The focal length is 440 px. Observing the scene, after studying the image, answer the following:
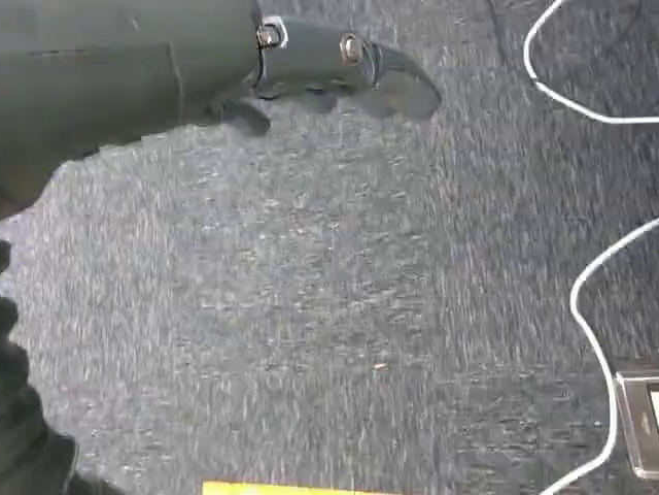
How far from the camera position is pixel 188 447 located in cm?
66.5

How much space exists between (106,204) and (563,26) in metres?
0.824

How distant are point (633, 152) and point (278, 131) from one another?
1.674 ft

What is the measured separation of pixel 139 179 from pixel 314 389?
1.693 feet

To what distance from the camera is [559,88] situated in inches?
23.02

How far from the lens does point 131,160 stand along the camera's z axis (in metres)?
0.853

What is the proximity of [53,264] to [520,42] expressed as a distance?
909 millimetres

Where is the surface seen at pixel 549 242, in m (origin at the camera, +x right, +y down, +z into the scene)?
(0.274, -0.006, 0.542)

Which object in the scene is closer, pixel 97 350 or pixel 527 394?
pixel 527 394

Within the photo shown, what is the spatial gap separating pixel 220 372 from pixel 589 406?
49.4 cm

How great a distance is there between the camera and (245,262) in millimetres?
703

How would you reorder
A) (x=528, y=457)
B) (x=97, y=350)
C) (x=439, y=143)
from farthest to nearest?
(x=97, y=350), (x=439, y=143), (x=528, y=457)

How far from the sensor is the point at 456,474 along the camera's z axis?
51.8 centimetres

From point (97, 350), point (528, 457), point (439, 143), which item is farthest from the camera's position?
point (97, 350)

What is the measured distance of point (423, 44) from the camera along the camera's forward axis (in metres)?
0.683

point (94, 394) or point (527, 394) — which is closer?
point (527, 394)

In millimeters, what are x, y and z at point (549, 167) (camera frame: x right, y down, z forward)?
(285, -104, 564)

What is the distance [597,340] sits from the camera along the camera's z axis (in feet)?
1.618

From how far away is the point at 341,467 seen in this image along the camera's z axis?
57.3 centimetres

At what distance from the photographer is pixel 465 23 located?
664 mm

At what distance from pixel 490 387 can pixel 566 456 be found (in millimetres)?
105

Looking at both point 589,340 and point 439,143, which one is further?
point 439,143

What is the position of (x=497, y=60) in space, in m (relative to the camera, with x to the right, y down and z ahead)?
(0.243, -0.270, 0.630)
